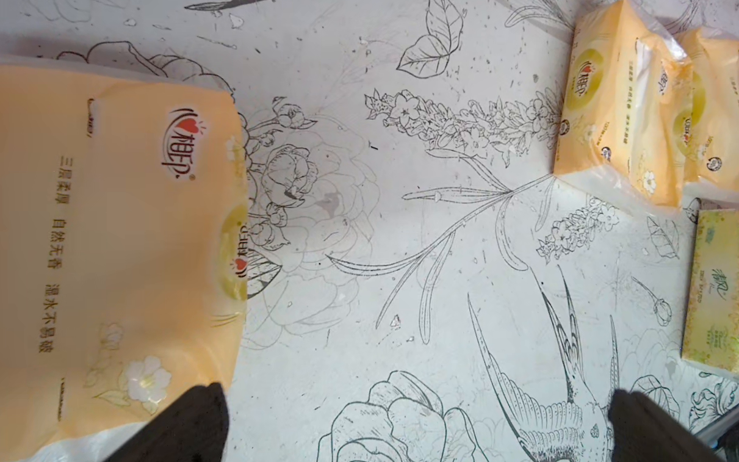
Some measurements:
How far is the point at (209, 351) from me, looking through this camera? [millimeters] Approx. 176 mm
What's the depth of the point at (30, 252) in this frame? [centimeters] Approx. 15.8 cm
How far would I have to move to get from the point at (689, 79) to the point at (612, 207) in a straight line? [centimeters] Approx. 11.5 cm
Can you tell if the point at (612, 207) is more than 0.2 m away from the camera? Yes
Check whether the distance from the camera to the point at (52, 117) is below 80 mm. No
